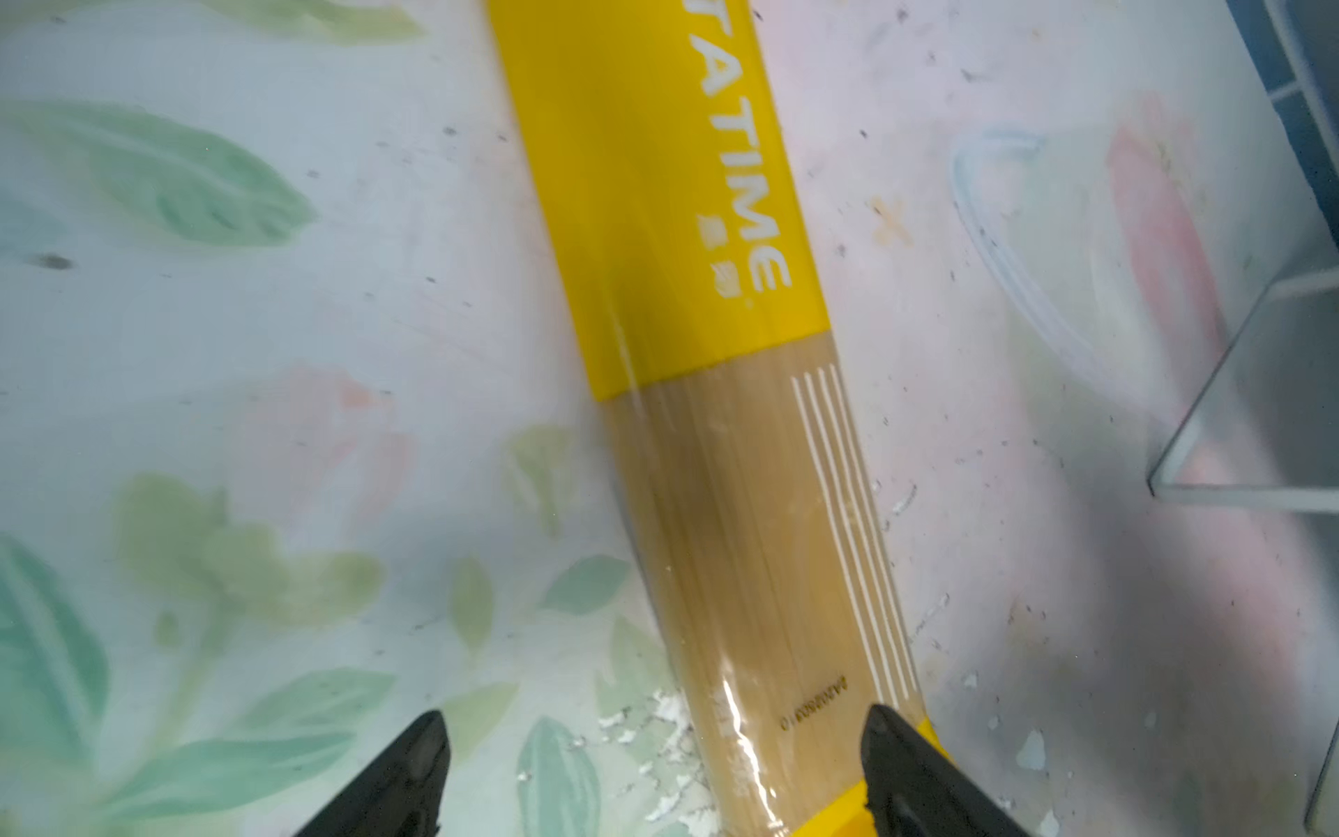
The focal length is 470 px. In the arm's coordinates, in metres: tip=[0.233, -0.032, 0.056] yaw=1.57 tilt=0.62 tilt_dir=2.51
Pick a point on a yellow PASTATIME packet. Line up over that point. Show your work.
Yellow PASTATIME packet: at (695, 217)
Spot straight below the gripper: (580, 644)
Gap right in the image ≈ 0.025 m
Gap up in the image ≈ 0.113 m
Image right, in the arm's axes = (cos(yaw), sin(yaw)) = (cos(1.57), sin(1.57)) = (0.001, 1.000)
Image up, in the arm's axes = (-sin(yaw), cos(yaw)) = (-1.000, 0.001)
Move = gap right · image right + gap up · image up = 0.025 · (0.001, 1.000) + 0.113 · (-1.000, 0.001) = (-0.113, 0.025) m
New position = tip + move = (0.233, -0.032) + (-0.113, 0.025) = (0.120, -0.007) m
Distance to move = √((-0.113)² + 0.025²) = 0.116 m
Lined up before moving (within 0.02 m)? 0.116 ≥ 0.02, so no
